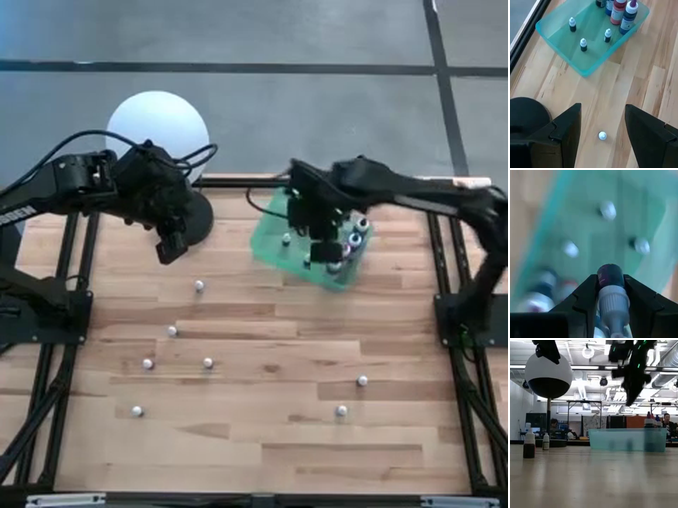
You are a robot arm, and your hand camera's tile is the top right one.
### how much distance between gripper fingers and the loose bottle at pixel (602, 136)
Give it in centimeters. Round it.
25

